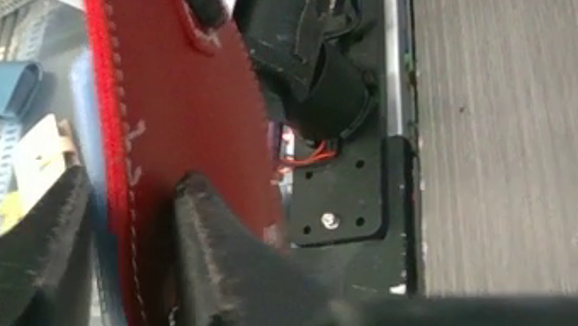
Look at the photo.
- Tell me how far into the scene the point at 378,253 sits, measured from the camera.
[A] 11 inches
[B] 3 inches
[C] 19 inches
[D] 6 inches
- C
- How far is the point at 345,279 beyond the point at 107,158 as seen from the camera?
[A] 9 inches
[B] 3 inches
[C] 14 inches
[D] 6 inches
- C
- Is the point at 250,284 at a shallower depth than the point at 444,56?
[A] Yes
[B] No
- A
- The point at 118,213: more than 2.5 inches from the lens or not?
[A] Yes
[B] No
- A
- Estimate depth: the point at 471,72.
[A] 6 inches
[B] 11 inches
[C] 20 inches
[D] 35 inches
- C
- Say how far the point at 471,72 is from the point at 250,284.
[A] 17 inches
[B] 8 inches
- A
